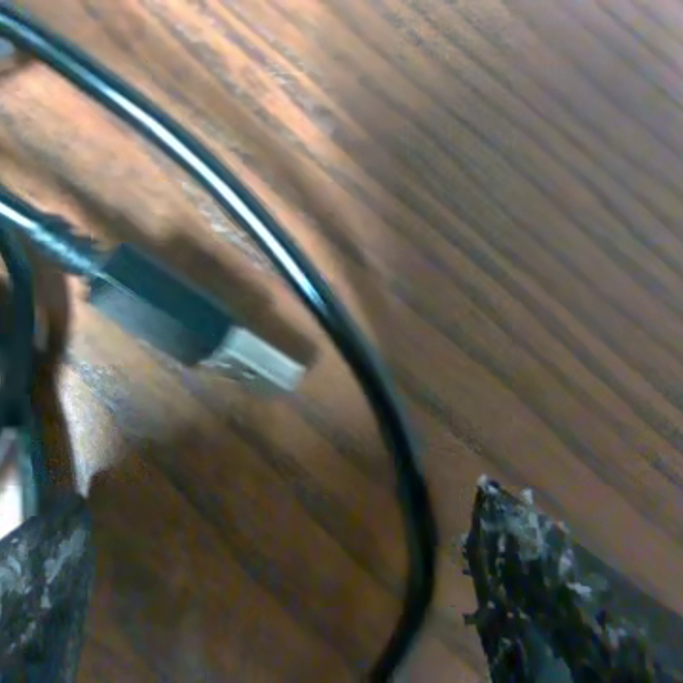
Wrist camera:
Width across the black USB plug at (145, 296), please. Round it.
1 cm

Please, the length of the black USB plug at (145, 296)? Round it.
4 cm

What distance is the black USB plug at (145, 296) from the camera at? Round it.
9 cm

